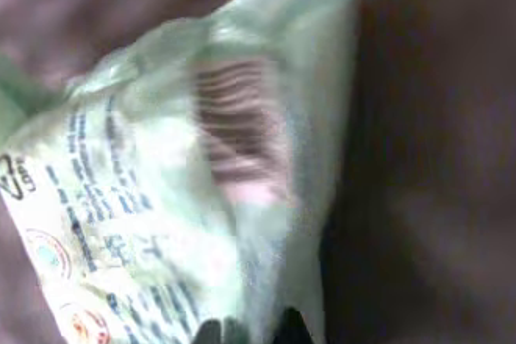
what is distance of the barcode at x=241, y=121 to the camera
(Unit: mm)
108 mm

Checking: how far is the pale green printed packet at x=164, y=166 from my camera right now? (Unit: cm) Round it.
11 cm

